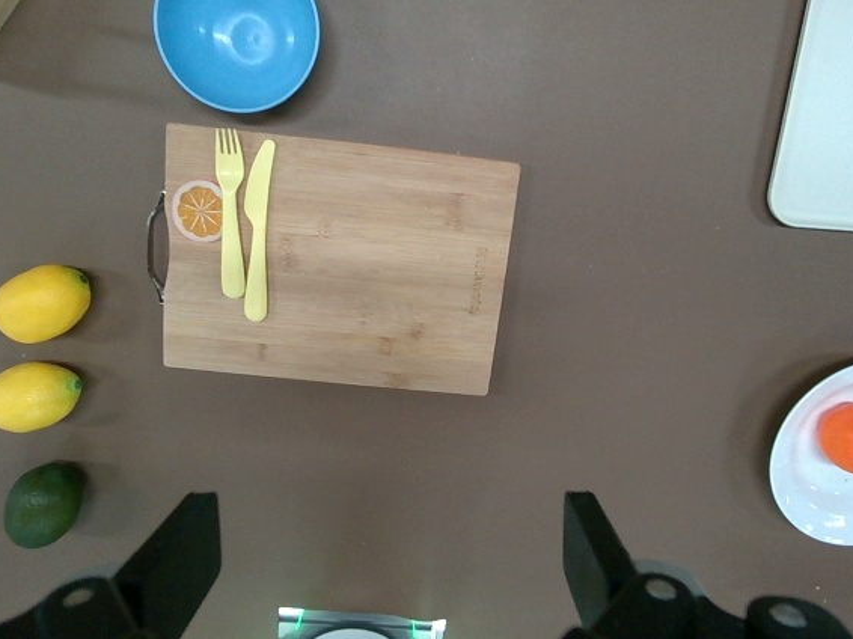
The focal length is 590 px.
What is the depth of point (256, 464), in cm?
62.4
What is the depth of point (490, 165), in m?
0.557
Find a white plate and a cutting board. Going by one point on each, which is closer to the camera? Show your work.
White plate: at (838, 507), depth ≈ 66.3 cm
Cutting board: at (389, 238), depth ≈ 56.7 cm
Comparison: 56.7 < 66.3
Answer: cutting board
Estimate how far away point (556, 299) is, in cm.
60.1
